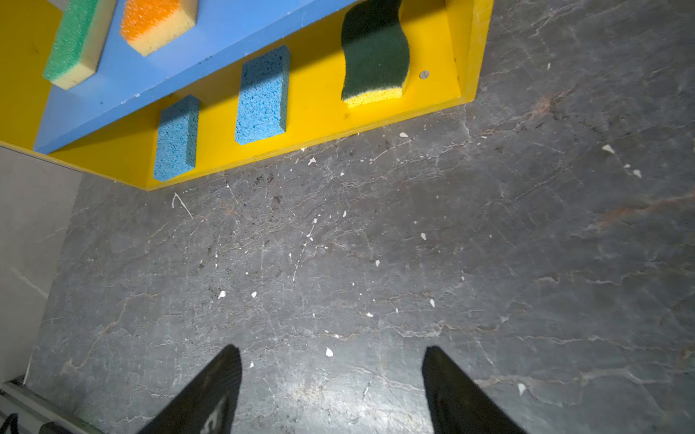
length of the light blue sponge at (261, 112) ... 12.2 cm
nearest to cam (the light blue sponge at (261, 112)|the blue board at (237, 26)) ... the blue board
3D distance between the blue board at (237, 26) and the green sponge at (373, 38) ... 14.8 cm
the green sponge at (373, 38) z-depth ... 26.1 cm
